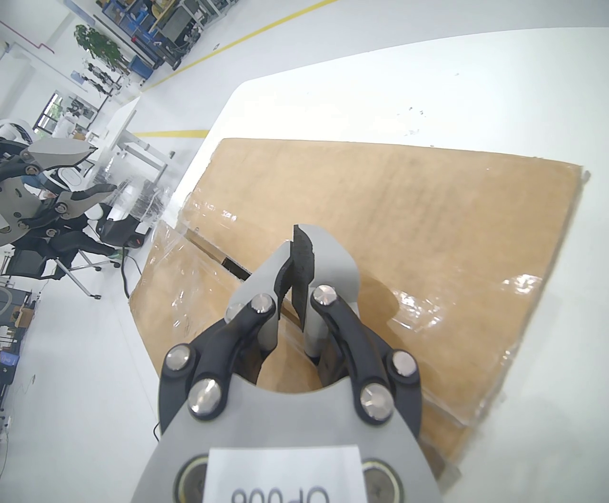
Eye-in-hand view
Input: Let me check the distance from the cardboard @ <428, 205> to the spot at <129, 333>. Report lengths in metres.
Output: Roughly 2.18 m.
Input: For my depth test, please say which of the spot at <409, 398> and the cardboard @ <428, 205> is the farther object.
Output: The cardboard @ <428, 205> lies farther out.
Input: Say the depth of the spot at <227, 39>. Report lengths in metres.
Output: Approximately 3.04 m.
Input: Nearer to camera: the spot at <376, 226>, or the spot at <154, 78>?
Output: The spot at <376, 226> is nearer.
